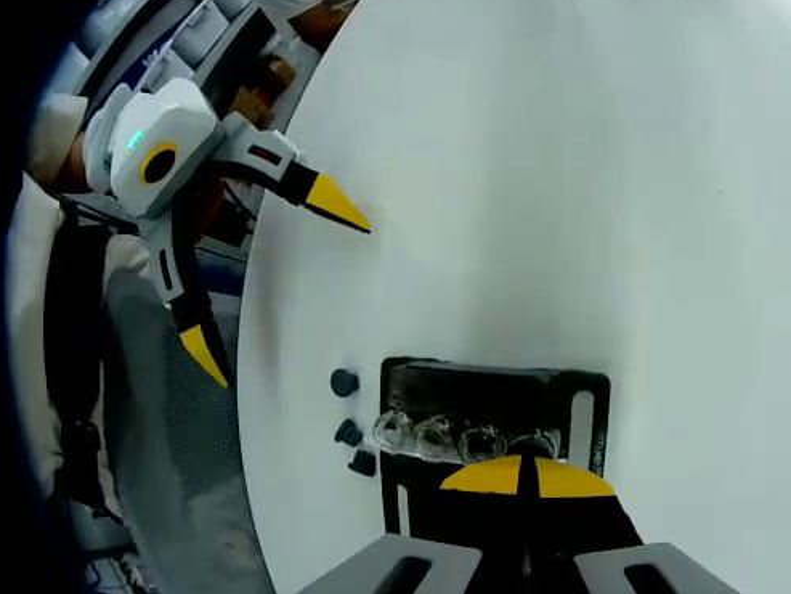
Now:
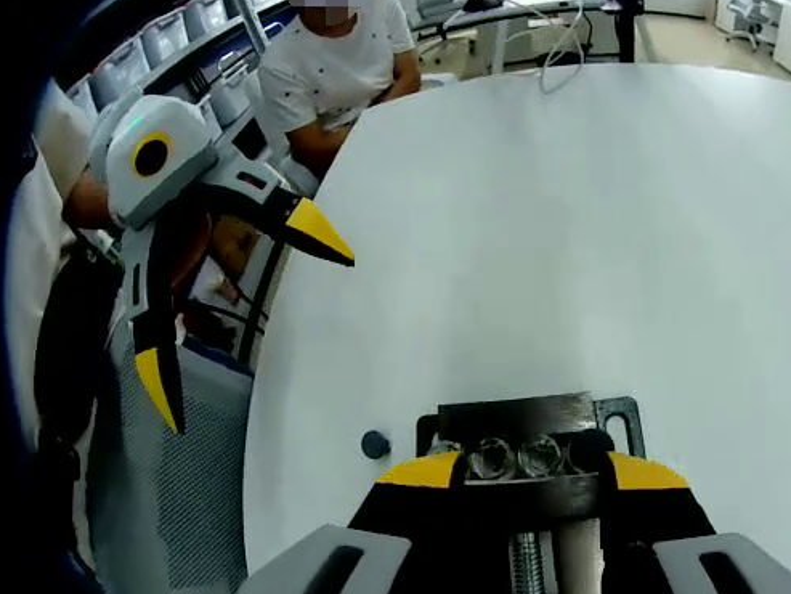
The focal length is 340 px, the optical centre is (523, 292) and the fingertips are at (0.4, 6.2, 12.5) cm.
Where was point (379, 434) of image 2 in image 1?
[347, 372]
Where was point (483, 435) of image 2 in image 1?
[432, 414]
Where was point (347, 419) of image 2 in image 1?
[322, 354]
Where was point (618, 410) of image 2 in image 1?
[588, 385]
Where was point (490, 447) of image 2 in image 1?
[433, 429]
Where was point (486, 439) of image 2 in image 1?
[433, 420]
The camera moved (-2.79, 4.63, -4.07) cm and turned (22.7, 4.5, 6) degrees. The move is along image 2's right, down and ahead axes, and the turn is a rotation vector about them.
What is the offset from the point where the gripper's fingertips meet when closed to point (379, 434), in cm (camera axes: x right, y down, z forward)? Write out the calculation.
Same point in image 1: (347, 372)
Lens distortion: significant, but it mostly cancels in the depth
Without the rotation = (347, 372) rotated by (-22.7, -4.5, -6) degrees = (287, 575)
Shift in y = 575 - 434 = 141 px
Pixels from centre = 575 - 292 = 283 px
Depth = (focal length × move down - pixels from centre × move ahead) / shift = (340 × 4.63 - 283 × (-4.07)) / 141 = (1574.2 - (-1151.81)) / 141 = 2726.01 / 141 = 19.3 cm
Right of the camera ≈ -9.4 cm
Down from the camera ≈ 9.2 cm
From the fingertips = (right, down, depth) - fingertips = (-9.4, 9.2, 19.3) - (0.4, 6.2, 12.5) = (-9.8, 3.0, 6.8) cm
Would closing now pinch that exact spot? no
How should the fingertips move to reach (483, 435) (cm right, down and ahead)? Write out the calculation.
Same point in image 1: (432, 414)
Lens distortion: small
Without the rotation = (432, 414) rotated by (-22.7, -4.5, -6) degrees = (398, 625)
Shift in y = 625 - 435 = 190 px
Pixels from centre = 625 - 292 = 333 px
Depth = (focal length × move down - pixels from centre × move ahead) / shift = (340 × 4.63 - 333 × (-4.07)) / 190 = (1574.2 - (-1355.31)) / 190 = 2929.51 / 190 = 15.4 cm
Right of the camera ≈ -1.9 cm
Down from the camera ≈ 6.9 cm
From the fingertips = (right, down, depth) - fingertips = (-1.9, 6.9, 15.4) - (0.4, 6.2, 12.5) = (-2.3, 0.7, 2.9) cm
Would closing now pinch that exact spot? no
